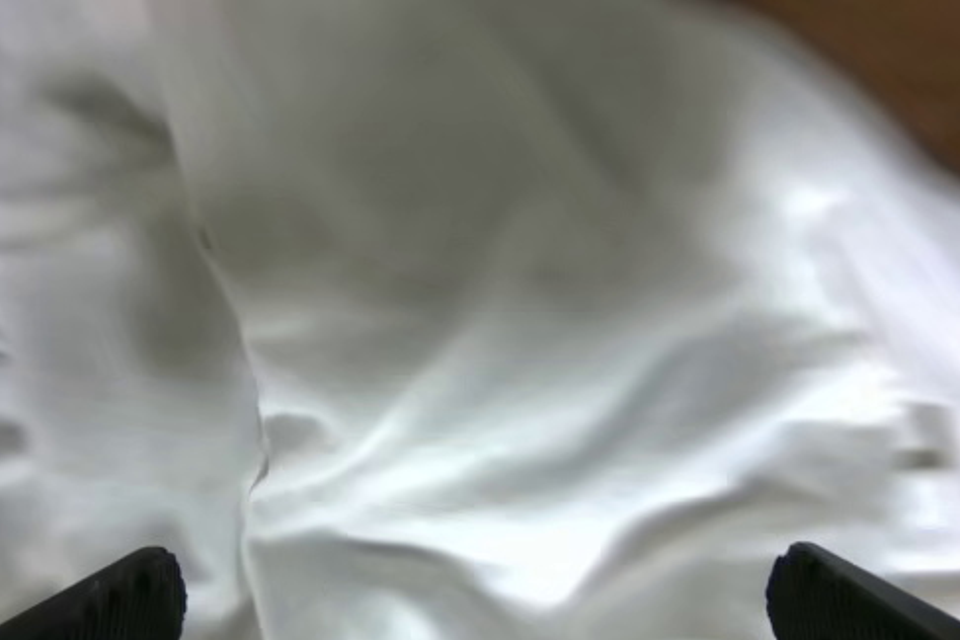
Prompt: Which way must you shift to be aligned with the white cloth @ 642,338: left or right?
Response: right

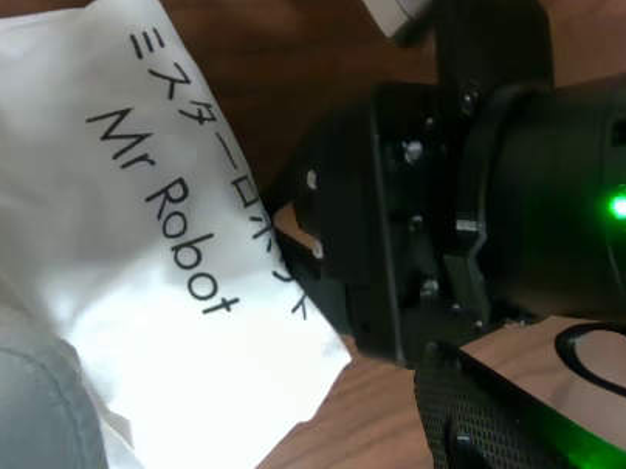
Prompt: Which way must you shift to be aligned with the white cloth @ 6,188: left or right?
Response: left

